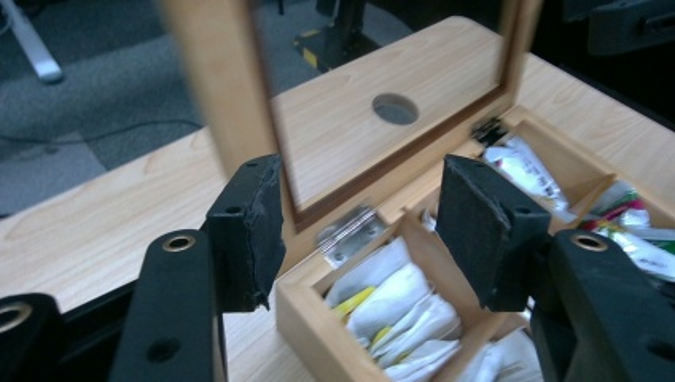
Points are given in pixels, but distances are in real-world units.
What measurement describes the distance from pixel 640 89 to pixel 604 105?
0.056m

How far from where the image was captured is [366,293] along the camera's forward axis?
18.5cm

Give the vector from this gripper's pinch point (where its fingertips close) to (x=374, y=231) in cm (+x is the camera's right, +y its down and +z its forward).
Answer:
(1.0, 1.9, 7.0)

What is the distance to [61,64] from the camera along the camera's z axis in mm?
1300

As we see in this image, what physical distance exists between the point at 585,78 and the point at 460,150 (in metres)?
0.343

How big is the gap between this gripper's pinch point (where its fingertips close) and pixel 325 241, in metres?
0.066

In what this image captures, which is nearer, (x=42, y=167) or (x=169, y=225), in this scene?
(x=169, y=225)

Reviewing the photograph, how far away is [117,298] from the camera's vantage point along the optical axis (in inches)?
2.73

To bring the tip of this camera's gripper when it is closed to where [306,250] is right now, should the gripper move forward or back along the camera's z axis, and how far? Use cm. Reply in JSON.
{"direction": "forward", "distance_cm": 5.4}

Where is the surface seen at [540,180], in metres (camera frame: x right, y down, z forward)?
(0.146, -0.008, 0.248)

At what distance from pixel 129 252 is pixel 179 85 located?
1.273 meters

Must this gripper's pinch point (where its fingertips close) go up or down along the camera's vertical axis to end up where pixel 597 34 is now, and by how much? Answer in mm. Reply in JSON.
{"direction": "up", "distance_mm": 83}

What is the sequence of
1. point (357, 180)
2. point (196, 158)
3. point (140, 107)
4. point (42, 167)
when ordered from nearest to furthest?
point (357, 180), point (196, 158), point (42, 167), point (140, 107)

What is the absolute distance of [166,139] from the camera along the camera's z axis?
1.157m

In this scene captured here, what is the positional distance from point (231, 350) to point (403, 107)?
277 millimetres

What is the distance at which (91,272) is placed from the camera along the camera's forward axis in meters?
0.220

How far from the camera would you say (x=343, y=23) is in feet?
4.745

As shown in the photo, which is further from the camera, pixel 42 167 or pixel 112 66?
pixel 112 66

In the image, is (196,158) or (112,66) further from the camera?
(112,66)

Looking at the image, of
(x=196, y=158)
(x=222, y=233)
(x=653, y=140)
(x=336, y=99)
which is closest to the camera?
(x=222, y=233)

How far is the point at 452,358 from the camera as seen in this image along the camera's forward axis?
0.156 meters

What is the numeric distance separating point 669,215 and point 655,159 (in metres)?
0.210

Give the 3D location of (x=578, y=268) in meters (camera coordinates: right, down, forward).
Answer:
(0.043, 0.014, 0.061)

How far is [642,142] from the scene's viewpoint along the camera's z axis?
38.4cm

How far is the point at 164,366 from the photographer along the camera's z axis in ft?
0.156

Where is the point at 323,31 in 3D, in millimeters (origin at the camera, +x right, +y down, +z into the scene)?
(-62, -732, 1573)

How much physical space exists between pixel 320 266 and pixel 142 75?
1.466 metres
